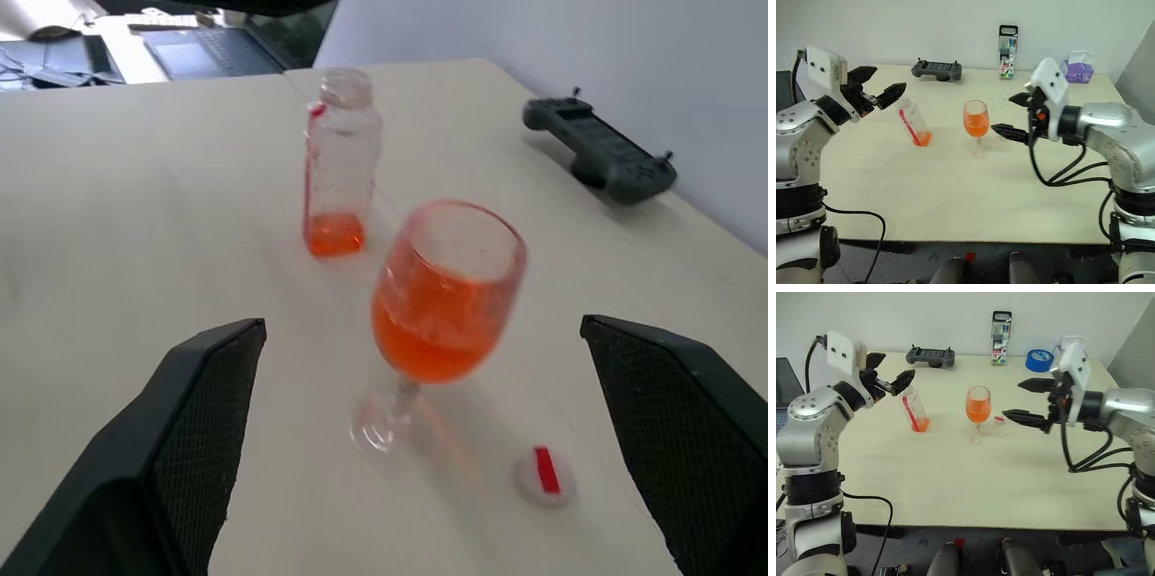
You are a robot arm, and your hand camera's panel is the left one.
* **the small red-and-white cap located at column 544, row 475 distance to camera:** 30 centimeters.
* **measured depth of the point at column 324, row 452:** 31 centimeters.
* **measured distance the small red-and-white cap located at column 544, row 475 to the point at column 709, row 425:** 27 centimeters.
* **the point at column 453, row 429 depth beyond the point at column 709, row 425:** 27 centimeters.
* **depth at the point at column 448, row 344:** 21 centimeters.
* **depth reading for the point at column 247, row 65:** 106 centimeters.
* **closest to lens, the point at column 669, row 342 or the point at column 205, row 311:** The point at column 669, row 342.
